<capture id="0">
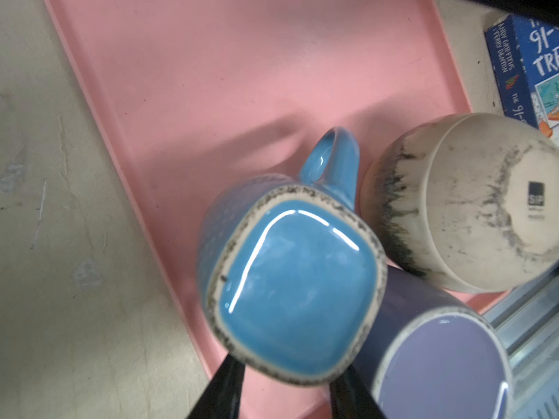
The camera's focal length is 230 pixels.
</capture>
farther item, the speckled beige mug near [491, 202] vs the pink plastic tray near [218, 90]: The pink plastic tray
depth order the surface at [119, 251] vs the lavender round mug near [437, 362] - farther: The surface at [119, 251]
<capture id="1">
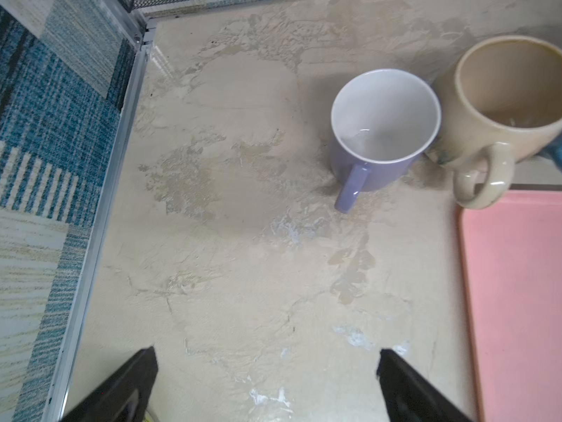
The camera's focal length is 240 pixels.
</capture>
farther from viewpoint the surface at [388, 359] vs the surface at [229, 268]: The surface at [229, 268]
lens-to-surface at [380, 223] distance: 0.267 metres
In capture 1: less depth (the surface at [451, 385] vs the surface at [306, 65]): The surface at [451, 385]
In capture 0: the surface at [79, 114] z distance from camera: 0.152 metres
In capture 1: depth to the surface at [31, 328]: 0.290 metres
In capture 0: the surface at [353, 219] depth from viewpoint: 0.070 metres
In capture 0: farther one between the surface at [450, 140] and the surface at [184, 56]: The surface at [184, 56]
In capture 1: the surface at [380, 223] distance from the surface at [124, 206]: 0.332 metres
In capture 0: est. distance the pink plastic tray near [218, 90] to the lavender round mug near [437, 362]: 0.190 metres
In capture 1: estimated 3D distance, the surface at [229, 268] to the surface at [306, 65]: 0.279 metres
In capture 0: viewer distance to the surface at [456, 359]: 0.102 metres
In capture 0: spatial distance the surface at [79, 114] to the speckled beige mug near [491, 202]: 0.234 metres
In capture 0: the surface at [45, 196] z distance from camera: 0.149 metres
